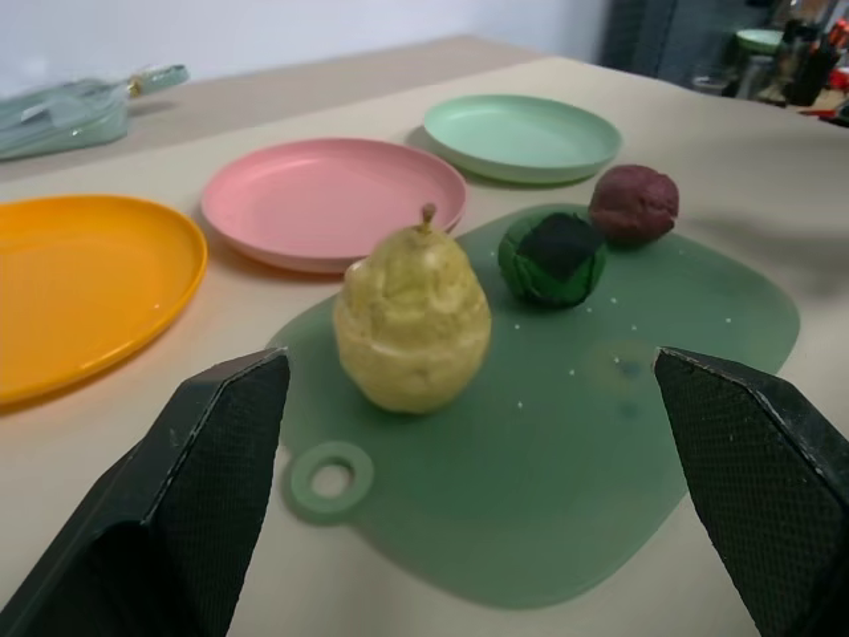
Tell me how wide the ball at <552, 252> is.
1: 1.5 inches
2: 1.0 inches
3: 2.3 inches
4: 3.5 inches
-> 3
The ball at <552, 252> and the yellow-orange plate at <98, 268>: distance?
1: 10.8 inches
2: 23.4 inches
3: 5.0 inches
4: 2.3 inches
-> 1
